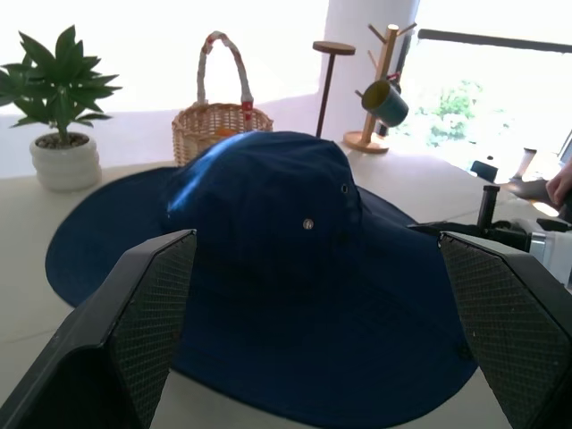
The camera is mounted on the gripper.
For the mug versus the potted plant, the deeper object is the mug.
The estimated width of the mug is 0.073 meters.
